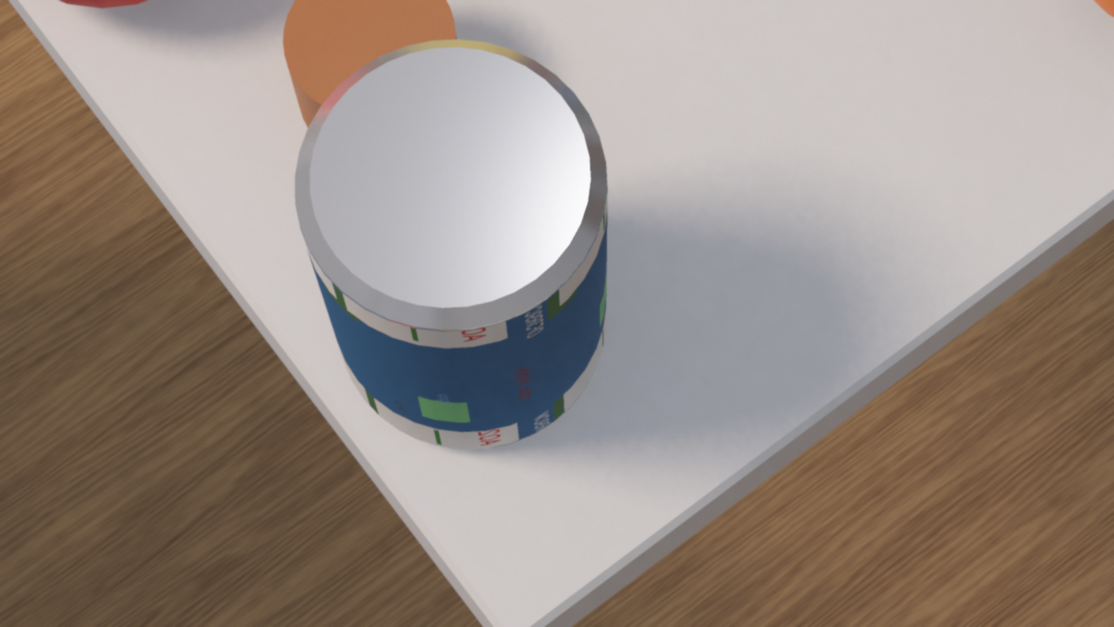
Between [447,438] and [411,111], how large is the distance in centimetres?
11.0

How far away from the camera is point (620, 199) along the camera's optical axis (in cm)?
67.9

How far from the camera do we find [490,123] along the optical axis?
0.567m

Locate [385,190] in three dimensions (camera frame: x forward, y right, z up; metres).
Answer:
(0.562, -0.040, 0.029)

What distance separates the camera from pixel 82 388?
4.897 ft

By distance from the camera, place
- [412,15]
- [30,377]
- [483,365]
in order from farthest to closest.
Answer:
[30,377], [412,15], [483,365]

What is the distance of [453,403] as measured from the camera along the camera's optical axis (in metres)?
0.611

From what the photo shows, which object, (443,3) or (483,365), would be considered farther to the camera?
(443,3)

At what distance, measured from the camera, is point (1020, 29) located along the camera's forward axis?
2.277ft

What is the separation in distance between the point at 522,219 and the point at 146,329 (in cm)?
97.8

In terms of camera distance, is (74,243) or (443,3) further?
(74,243)

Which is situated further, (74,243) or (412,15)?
(74,243)

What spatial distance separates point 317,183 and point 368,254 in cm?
2.2

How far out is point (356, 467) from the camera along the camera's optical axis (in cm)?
147.3

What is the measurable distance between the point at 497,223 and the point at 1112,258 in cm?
101.8

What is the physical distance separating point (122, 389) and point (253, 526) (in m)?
0.122

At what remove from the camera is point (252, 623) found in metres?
1.443

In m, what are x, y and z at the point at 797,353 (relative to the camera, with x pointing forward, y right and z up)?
(0.663, 0.066, -0.011)

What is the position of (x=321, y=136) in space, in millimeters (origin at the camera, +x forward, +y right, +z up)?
(567, -56, 42)

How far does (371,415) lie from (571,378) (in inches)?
2.46

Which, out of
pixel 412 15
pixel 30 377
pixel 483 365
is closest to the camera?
pixel 483 365

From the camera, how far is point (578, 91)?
69.0 centimetres

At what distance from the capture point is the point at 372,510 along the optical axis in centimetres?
146.4
